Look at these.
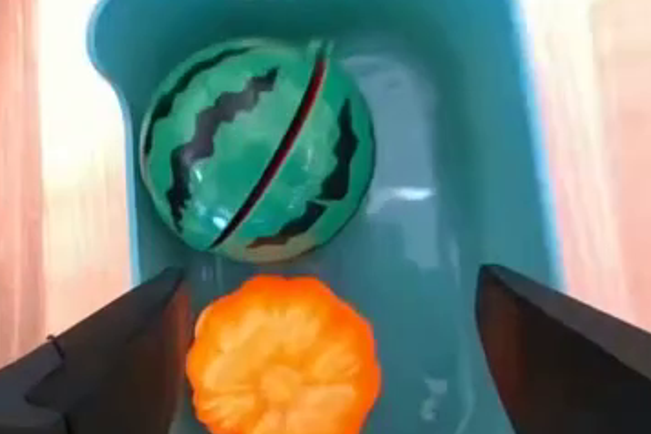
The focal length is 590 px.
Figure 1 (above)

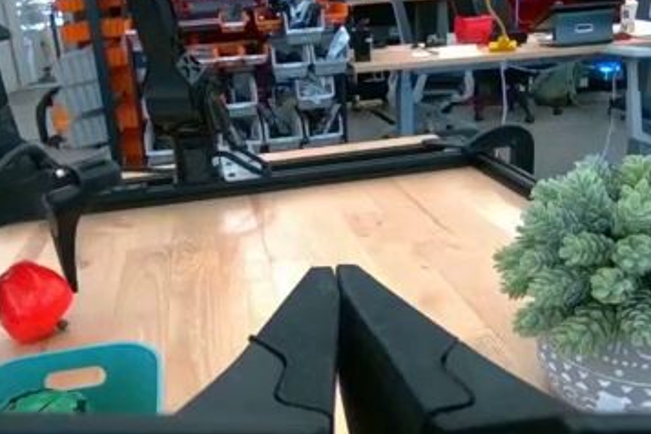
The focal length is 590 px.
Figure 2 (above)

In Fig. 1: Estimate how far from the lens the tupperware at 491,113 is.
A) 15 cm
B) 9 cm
A) 15 cm
